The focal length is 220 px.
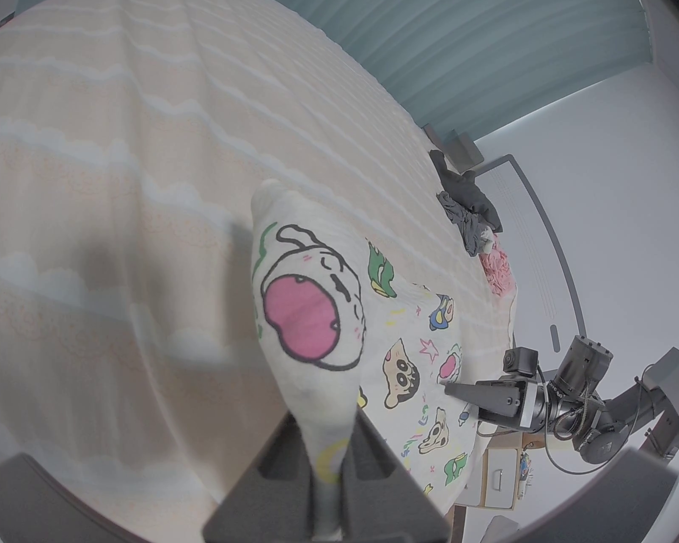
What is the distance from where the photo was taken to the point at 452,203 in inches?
25.24

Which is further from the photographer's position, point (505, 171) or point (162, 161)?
point (505, 171)

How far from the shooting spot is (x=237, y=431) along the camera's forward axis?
8.9cm

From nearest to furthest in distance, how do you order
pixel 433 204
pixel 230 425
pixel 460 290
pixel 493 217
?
pixel 230 425, pixel 460 290, pixel 433 204, pixel 493 217

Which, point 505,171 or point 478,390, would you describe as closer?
point 478,390

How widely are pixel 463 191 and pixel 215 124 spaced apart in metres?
0.823

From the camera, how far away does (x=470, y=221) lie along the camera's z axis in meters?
0.715

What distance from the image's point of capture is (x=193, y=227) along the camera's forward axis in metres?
0.108

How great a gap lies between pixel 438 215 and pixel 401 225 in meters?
0.280

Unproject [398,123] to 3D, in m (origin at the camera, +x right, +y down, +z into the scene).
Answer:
(0.209, -0.515, 0.671)

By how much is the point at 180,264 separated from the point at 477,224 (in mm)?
879

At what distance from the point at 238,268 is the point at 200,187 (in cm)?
5.9

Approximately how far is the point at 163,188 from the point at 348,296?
0.124 m

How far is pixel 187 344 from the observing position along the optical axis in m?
0.088

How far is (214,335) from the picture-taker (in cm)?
9.9

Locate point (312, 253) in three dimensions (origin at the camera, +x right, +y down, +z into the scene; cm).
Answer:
(-0.8, -0.6, 6.7)

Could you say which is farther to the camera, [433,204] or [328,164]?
[433,204]

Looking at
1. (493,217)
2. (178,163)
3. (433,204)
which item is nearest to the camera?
(178,163)

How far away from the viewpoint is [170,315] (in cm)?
8.7

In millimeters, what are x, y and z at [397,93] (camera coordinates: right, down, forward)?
(389, -1150, 1170)

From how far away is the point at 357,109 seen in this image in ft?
1.344

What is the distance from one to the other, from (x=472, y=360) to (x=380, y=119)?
0.623 m

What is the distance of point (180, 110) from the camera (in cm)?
12.0
